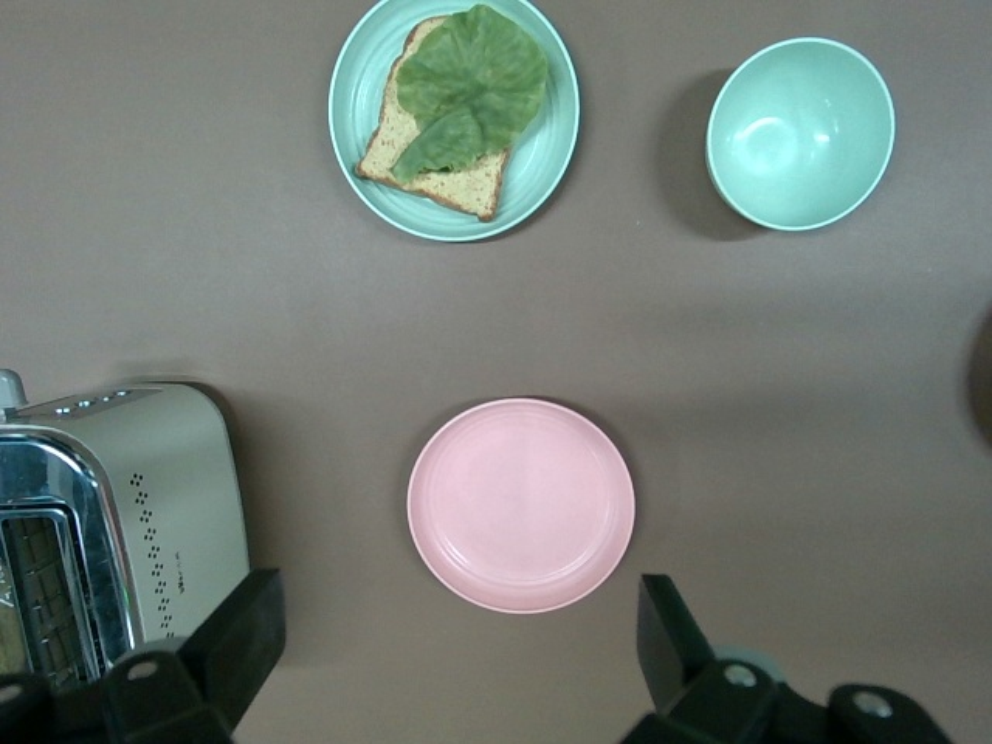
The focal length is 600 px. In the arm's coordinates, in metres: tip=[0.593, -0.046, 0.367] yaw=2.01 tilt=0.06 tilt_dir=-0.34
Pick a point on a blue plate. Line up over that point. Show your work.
Blue plate: pixel (543, 154)
Going straight down, the gripper lands at: (507, 394)
Error right in the picture: about 0.033 m
Error up in the picture: about 0.200 m
Picture right, in the arm's axes = (cos(yaw), sin(yaw)) = (cos(2.01), sin(2.01)) = (-0.425, 0.905)
Picture up, in the arm's axes = (-sin(yaw), cos(yaw)) = (-0.905, -0.425)
Move = error right * picture right + error up * picture up = 0.033 * (-0.425, 0.905) + 0.200 * (-0.905, -0.425) = (-0.195, -0.055) m
Target = tip + move = (0.593, -0.046) + (-0.195, -0.055) = (0.398, -0.101) m
Length of the move = sqrt((-0.195)^2 + (-0.055)^2) = 0.203 m
Lined up before moving (within 0.02 m)? 0.203 >= 0.02, so no
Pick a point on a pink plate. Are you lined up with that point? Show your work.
Pink plate: pixel (521, 492)
Going straight down, the gripper lands at: (507, 394)
Error right in the picture: about 0.011 m
Error up in the picture: about -0.089 m
Picture right, in the arm's axes = (cos(yaw), sin(yaw)) = (cos(2.01), sin(2.01)) = (-0.425, 0.905)
Picture up, in the arm's axes = (-sin(yaw), cos(yaw)) = (-0.905, -0.425)
Move = error right * picture right + error up * picture up = 0.011 * (-0.425, 0.905) + (-0.089) * (-0.905, -0.425) = (0.076, 0.048) m
Target = tip + move = (0.593, -0.046) + (0.076, 0.048) = (0.669, 0.002) m
Length of the move = sqrt(0.076^2 + 0.048^2) = 0.090 m
Lined up (within 0.02 m)? 0.090 >= 0.02, so no
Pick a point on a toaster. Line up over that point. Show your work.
Toaster: pixel (121, 523)
Going straight down, the gripper lands at: (507, 394)
Error right in the picture: about -0.246 m
Error up in the picture: about -0.056 m
Picture right, in the arm's axes = (cos(yaw), sin(yaw)) = (cos(2.01), sin(2.01)) = (-0.425, 0.905)
Picture up, in the arm's axes = (-sin(yaw), cos(yaw)) = (-0.905, -0.425)
Move = error right * picture right + error up * picture up = -0.246 * (-0.425, 0.905) + (-0.056) * (-0.905, -0.425) = (0.155, -0.199) m
Target = tip + move = (0.593, -0.046) + (0.155, -0.199) = (0.748, -0.245) m
Length of the move = sqrt(0.155^2 + (-0.199)^2) = 0.252 m
Lined up before moving (within 0.02 m)? 0.252 >= 0.02, so no
